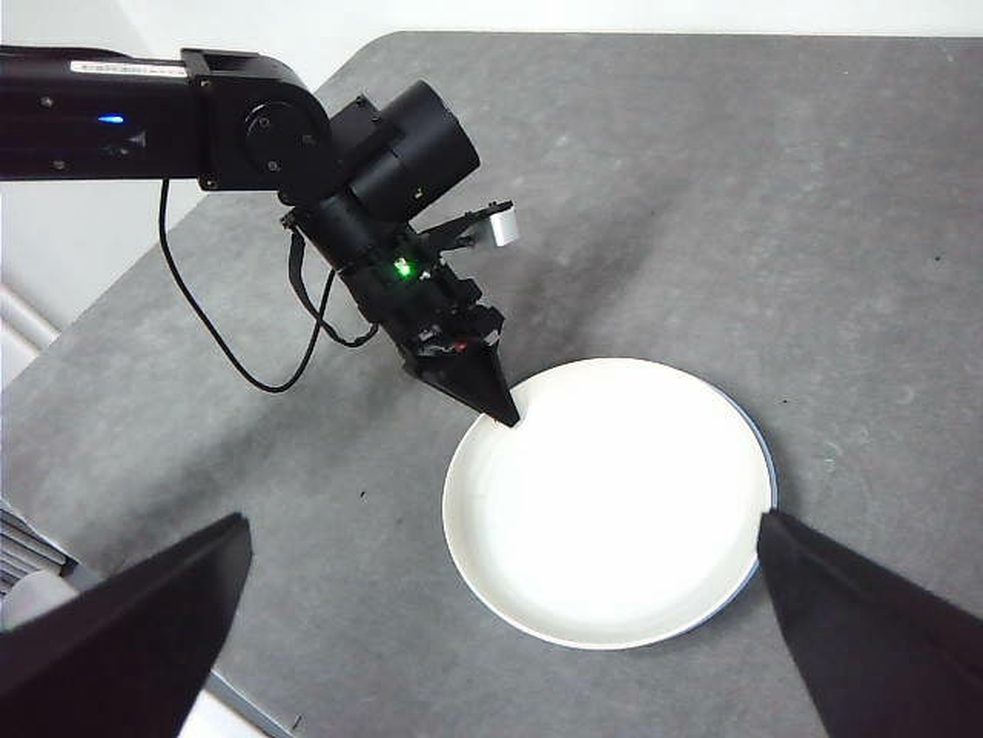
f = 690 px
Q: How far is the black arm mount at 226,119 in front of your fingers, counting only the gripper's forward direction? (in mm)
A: ~261 mm
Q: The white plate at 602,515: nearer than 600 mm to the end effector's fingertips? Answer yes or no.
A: Yes
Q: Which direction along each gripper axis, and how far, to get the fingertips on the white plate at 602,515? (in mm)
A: 64 mm right / 180 mm down / 278 mm forward
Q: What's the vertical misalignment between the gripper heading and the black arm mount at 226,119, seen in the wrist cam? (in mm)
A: 62 mm up
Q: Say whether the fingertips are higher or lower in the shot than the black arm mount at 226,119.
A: Lower
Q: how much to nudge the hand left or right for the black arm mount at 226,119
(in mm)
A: 137 mm left
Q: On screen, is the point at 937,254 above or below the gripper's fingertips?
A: Above
